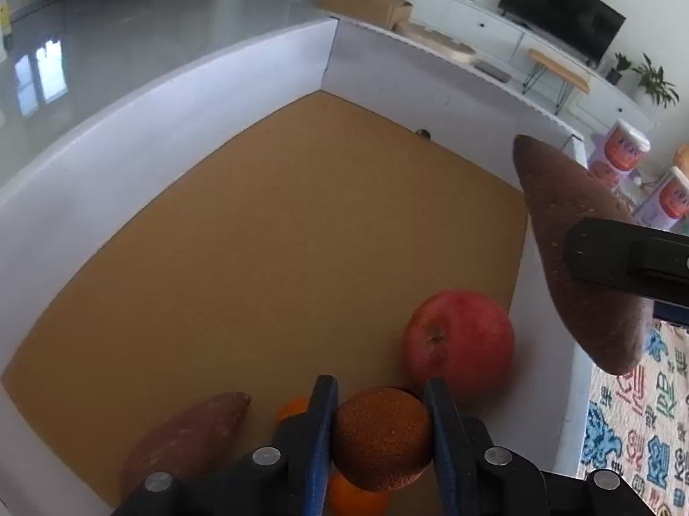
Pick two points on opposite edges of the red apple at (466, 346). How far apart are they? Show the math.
Actual size ≈ 6.5 cm
Edges: (407, 325), (511, 363)
Size in the image = √((511 − 407)² + (363 − 325)²) = 111 px
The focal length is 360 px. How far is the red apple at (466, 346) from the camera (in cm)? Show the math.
Distance = focal length × actual size / size in the image = 360 × 6.5 / 111 = 21.1 cm
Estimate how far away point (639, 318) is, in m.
0.101
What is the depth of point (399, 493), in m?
0.193
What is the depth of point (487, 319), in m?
0.199
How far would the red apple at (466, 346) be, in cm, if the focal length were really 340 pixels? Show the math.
Distance = focal length × actual size / size in the image = 340 × 6.5 / 111 = 19.9 cm
